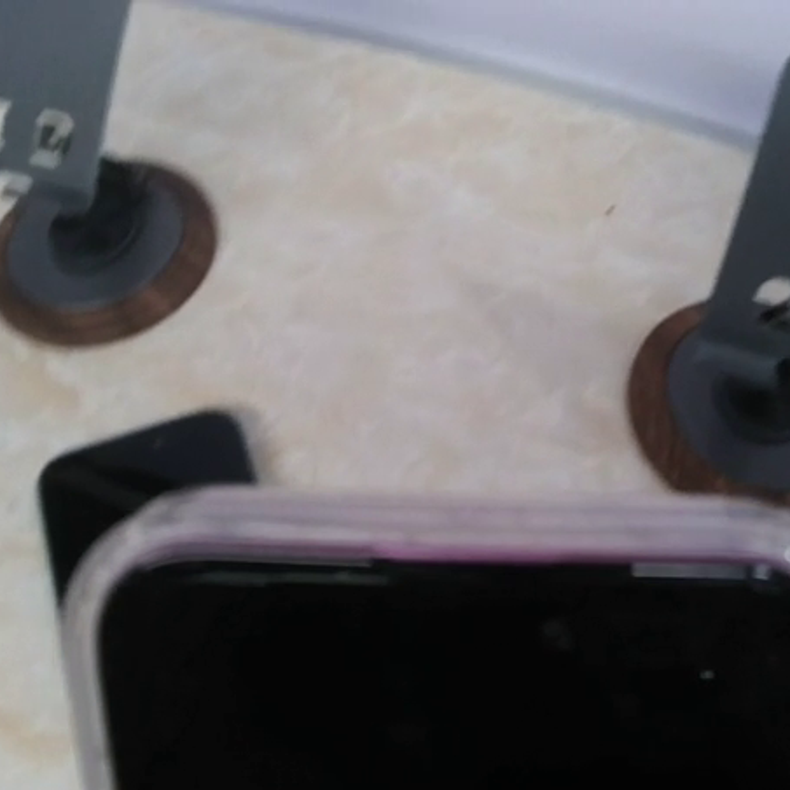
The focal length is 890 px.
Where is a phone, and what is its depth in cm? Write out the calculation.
Pixel: (93, 488)
Edge pixels: (46, 538), (236, 419)
Size in the image = sqrt((236 - 46)^2 + (538 - 419)^2) = 224 px
Physical size: about 7.2 cm
Distance from the camera = focal length * physical size / size in the image = 890 * 7.2 / 224 = 28.6 cm
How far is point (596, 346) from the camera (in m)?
0.321
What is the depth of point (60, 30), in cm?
25.1
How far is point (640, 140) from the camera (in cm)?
37.9
